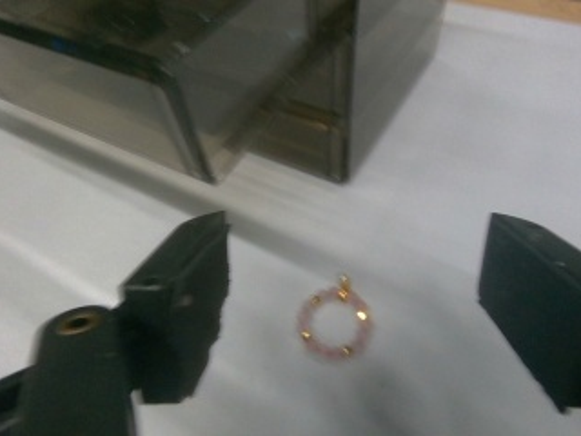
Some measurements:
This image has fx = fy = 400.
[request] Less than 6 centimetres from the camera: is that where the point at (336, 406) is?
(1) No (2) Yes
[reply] 1
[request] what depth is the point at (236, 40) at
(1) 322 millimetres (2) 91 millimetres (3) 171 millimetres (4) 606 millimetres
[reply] 2
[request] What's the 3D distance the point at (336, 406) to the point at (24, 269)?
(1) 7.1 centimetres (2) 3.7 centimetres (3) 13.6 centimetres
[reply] 3
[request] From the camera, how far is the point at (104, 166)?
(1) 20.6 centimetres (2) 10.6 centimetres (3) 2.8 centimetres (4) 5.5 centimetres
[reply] 1
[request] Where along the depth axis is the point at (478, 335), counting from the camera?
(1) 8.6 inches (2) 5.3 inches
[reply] 2
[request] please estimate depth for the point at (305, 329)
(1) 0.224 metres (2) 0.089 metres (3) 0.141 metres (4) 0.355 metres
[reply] 3
